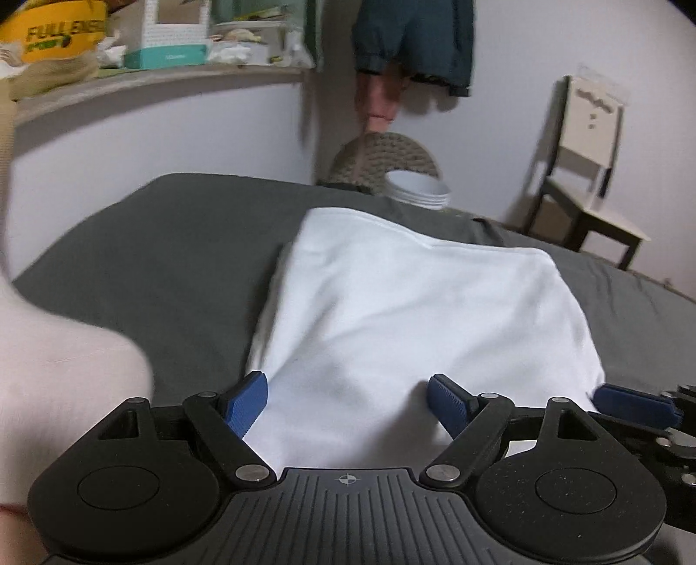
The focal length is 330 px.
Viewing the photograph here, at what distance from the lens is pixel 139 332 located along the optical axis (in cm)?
21.3

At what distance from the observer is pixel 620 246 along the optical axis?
132.1 centimetres

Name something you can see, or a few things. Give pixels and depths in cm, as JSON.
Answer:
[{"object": "grey bed", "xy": [165, 243], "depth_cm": 29.8}]

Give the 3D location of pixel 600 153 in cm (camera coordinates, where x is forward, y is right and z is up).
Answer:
(103.5, 117.4, 70.0)

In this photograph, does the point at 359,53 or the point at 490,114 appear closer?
the point at 359,53

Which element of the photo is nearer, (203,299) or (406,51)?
(203,299)

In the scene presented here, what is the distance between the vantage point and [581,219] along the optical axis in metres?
0.90

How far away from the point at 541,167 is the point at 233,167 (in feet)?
4.38

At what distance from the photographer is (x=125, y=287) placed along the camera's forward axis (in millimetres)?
243

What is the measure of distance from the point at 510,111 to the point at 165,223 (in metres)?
1.43

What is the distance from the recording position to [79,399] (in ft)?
0.45

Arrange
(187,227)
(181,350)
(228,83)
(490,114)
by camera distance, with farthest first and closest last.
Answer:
(490,114), (228,83), (187,227), (181,350)

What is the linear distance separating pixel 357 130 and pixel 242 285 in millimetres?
1190

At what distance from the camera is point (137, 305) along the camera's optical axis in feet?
0.76

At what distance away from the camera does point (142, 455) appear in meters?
0.06

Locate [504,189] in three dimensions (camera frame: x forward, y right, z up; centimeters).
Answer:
(135.5, 76.1, 55.4)

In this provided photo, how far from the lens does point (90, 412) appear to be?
0.14 m

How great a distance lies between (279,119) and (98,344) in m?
0.90
